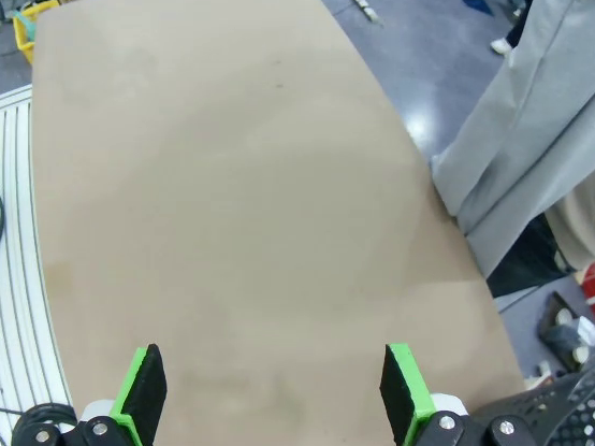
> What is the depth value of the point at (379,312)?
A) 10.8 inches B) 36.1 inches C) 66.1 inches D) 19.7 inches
D) 19.7 inches
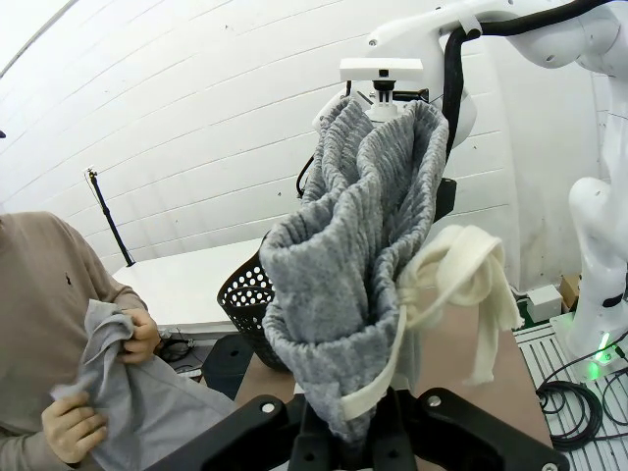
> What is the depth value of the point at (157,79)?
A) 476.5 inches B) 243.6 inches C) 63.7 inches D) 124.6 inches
C) 63.7 inches
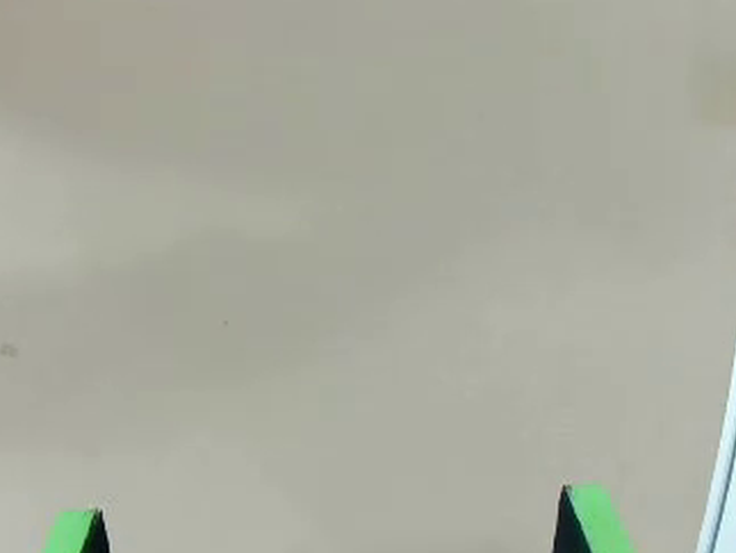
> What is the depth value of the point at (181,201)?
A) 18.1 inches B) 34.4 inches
A) 18.1 inches
